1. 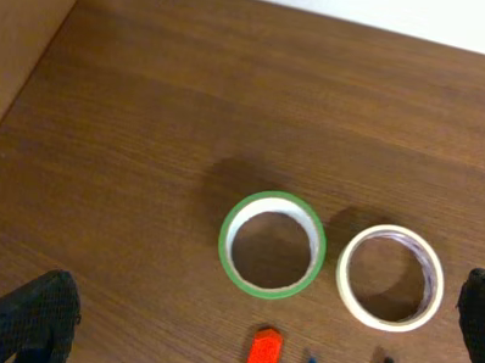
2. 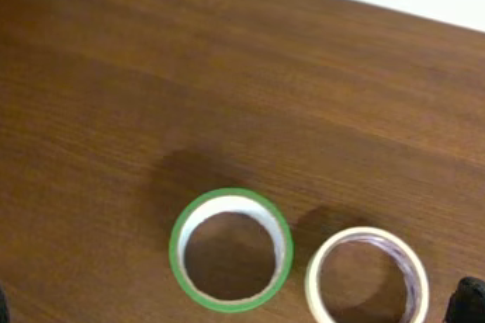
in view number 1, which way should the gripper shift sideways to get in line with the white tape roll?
right

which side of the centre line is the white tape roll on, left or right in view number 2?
right

